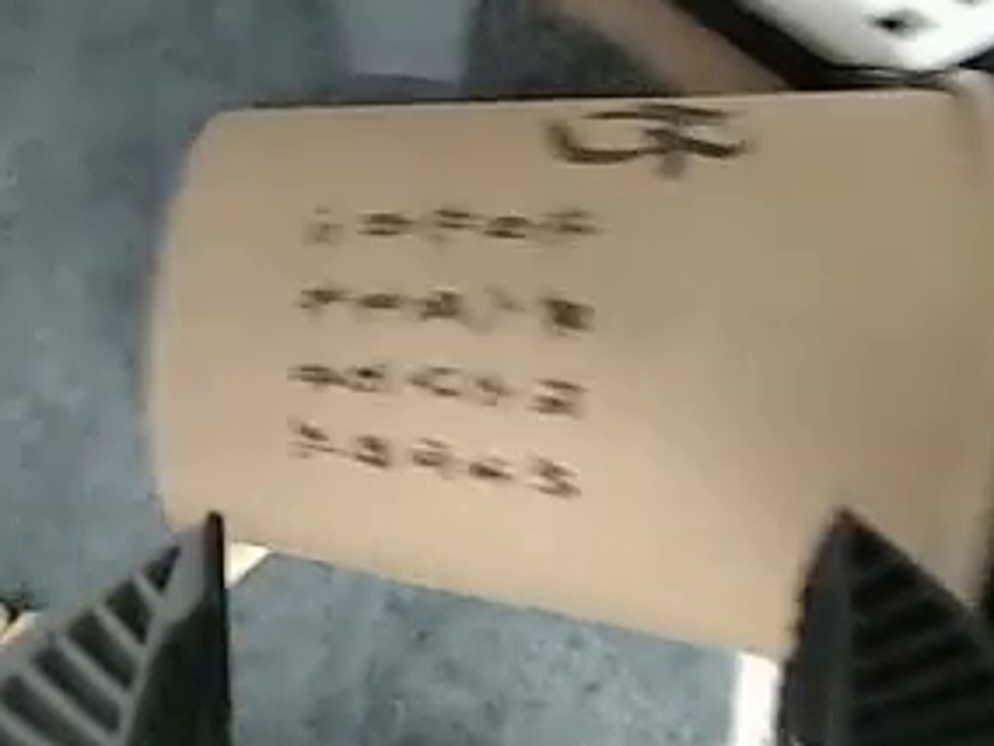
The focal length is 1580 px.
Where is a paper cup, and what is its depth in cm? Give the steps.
Pixel: (572, 358)
Edges: (580, 104), (605, 621)
Size in the image = √((605 − 580)² + (621 − 104)²) = 518 px
Real size ≈ 5.6 cm
Depth = focal length × real size ÷ size in the image = 1580 × 5.6 ÷ 518 = 17.1 cm
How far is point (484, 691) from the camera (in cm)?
23.7
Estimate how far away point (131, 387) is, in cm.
23.1
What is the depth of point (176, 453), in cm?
17.8
